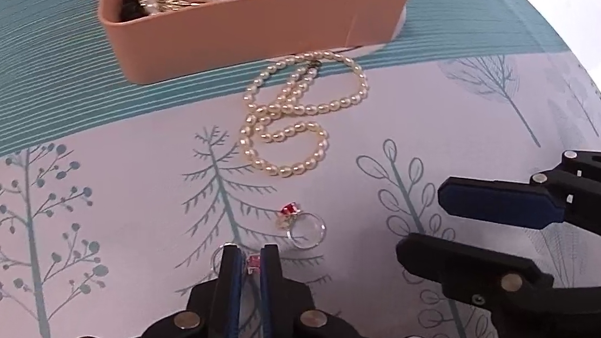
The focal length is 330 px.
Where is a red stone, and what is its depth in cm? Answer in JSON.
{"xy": [304, 227], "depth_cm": 14.5}
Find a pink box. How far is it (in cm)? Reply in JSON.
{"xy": [260, 39], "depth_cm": 17.5}
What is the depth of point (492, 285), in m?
0.081
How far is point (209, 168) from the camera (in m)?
0.157
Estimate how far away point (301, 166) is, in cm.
15.5
